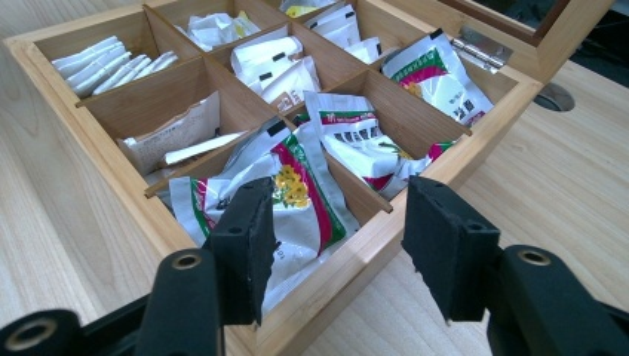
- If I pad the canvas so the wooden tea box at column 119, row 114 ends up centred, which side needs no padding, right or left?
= right
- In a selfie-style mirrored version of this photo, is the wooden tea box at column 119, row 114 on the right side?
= yes
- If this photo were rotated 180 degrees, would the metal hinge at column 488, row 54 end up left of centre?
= yes
